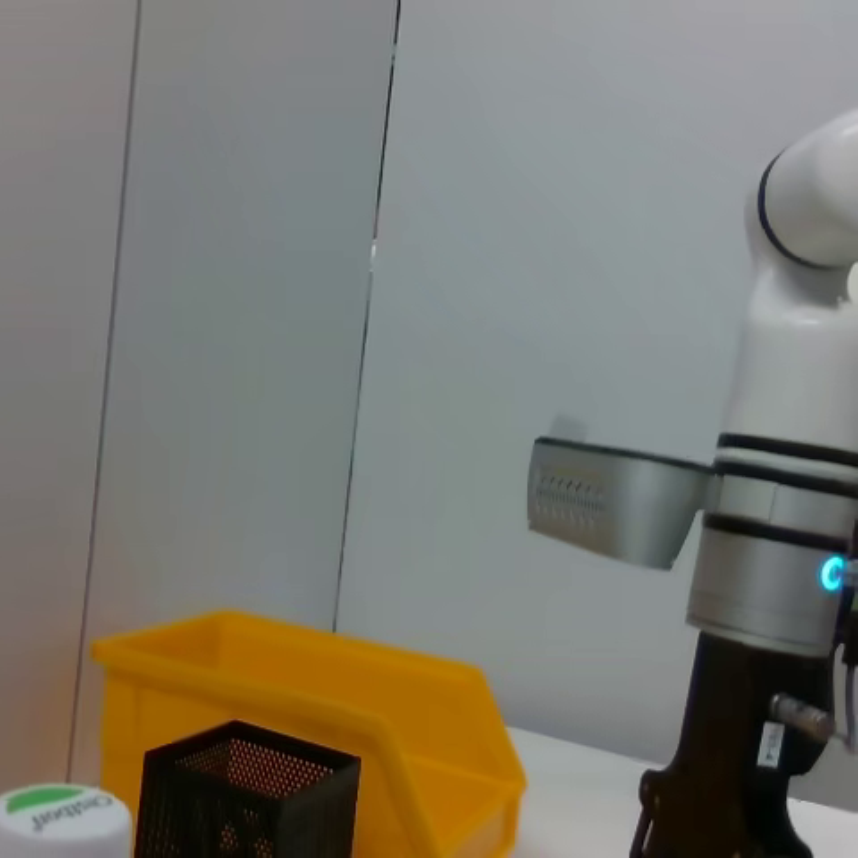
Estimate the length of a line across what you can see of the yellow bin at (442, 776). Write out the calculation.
Physical size ≈ 24.6 cm
Edge pixels: (105, 697), (524, 780)
Size in the image = √((524 − 105)² + (780 − 697)²) = 427 px
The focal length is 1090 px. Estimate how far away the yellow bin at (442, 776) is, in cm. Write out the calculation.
Depth = focal length × physical size ÷ size in the image = 1090 × 24.6 ÷ 427 = 62.8 cm
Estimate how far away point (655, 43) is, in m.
0.95
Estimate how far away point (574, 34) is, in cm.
97.7
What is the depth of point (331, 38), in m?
0.92
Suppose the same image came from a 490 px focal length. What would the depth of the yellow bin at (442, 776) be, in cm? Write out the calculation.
Depth = focal length × physical size ÷ size in the image = 490 × 24.6 ÷ 427 = 28.2 cm
